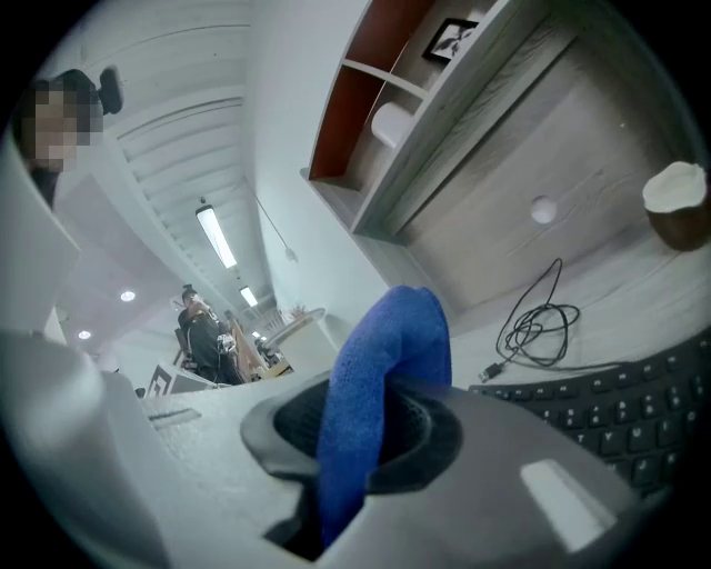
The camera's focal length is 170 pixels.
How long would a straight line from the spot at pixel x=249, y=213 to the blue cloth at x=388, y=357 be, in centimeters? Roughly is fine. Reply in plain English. From the spot at pixel x=249, y=213 to the blue cloth at x=388, y=357 it is 286 centimeters.
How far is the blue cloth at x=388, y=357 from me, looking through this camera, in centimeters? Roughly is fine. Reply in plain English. Along the camera's viewing axis, the blue cloth at x=388, y=357 is 8 centimeters out.
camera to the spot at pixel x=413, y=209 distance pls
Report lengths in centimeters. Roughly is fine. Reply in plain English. Measured from the camera, the spot at pixel x=413, y=209 is 38 centimeters away.
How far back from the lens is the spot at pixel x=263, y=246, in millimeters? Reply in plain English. Seen from the camera, the spot at pixel x=263, y=246 lies at a depth of 2394 millimeters.
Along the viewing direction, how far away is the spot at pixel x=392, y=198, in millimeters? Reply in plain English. The spot at pixel x=392, y=198 appears at a camera distance of 363 millimeters.
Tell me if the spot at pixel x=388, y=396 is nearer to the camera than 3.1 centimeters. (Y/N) N
